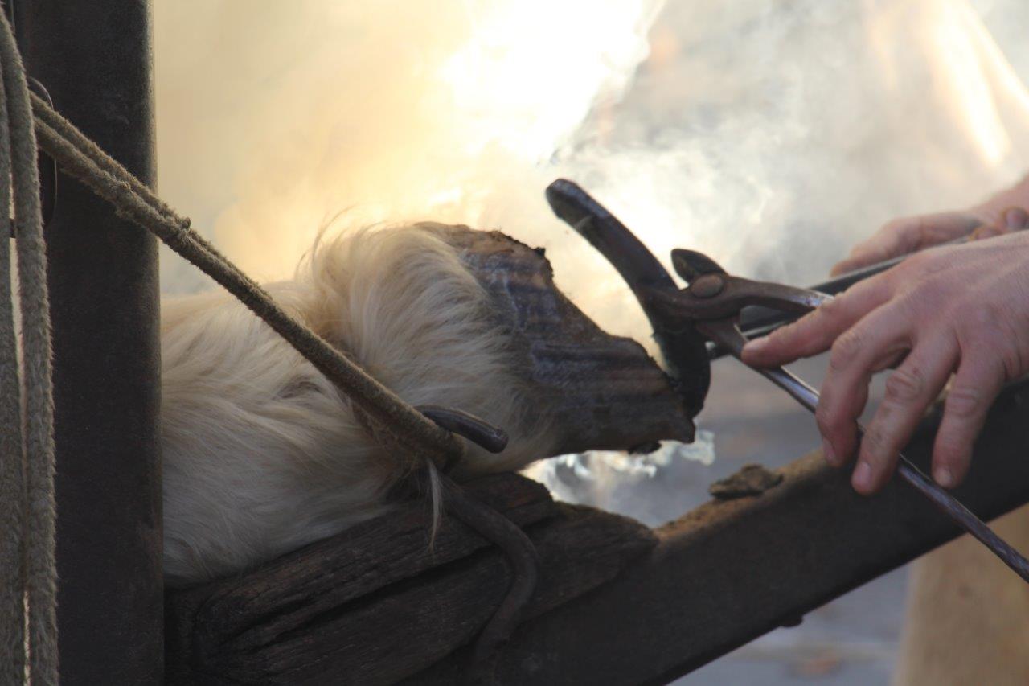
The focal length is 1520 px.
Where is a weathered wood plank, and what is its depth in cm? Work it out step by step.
Position in the image: (390, 594)
Edges: (168, 656), (645, 528)
Size in pixels = √((645 - 168)² + (656 - 528)²) = 494 px
True size ≈ 32.0 cm
Depth = focal length × true size / size in pixels = 1520 × 32.0 / 494 = 98.5 cm
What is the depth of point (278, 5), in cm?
128.3
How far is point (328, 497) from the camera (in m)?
1.020
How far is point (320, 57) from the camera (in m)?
1.304
